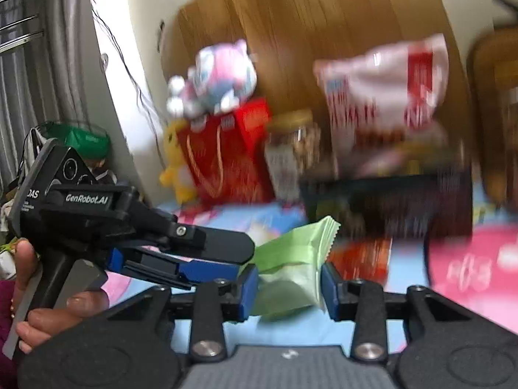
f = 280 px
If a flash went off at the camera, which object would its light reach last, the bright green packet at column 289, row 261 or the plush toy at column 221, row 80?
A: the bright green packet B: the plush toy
B
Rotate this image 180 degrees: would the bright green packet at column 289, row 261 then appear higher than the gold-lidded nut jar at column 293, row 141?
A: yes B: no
A
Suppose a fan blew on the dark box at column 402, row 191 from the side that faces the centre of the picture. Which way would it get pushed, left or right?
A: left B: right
B
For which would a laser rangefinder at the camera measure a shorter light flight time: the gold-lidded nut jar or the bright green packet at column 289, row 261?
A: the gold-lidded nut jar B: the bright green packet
B
